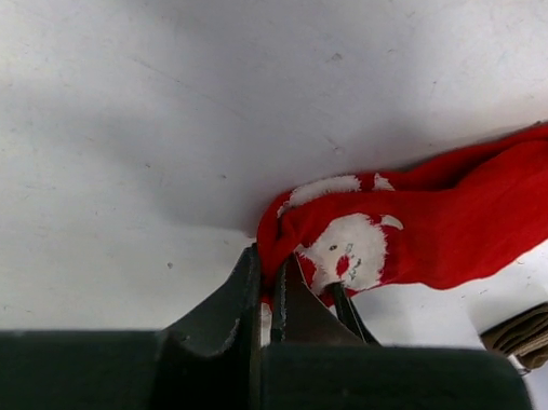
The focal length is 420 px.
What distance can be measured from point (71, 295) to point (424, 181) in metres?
0.138

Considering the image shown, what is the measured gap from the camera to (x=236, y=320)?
8.4 centimetres

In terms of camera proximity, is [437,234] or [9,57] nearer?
[9,57]

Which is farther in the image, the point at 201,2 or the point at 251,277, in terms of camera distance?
the point at 251,277

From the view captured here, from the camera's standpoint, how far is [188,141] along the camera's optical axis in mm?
115

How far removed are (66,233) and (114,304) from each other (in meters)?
0.054

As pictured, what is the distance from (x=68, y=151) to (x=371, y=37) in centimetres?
8.0

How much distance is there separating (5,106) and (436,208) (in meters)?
0.131

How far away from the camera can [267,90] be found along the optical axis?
10.7cm

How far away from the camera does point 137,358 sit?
0.033 metres

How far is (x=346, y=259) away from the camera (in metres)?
0.158

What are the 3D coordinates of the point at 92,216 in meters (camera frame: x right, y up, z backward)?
(-0.055, -0.003, -0.129)

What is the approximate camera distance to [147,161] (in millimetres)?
117

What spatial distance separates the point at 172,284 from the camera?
174 millimetres

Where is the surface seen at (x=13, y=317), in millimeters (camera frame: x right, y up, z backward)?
(-100, -44, -165)

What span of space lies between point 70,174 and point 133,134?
0.071ft

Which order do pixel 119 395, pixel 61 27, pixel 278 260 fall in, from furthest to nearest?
pixel 278 260, pixel 61 27, pixel 119 395

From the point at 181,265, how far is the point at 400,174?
89mm

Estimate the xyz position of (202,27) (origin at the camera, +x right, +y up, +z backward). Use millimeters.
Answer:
(-15, 38, -90)

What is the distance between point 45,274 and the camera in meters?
0.148

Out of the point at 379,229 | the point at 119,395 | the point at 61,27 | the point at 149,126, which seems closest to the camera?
the point at 119,395

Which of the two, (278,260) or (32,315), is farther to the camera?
(32,315)

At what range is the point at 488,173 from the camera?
145mm
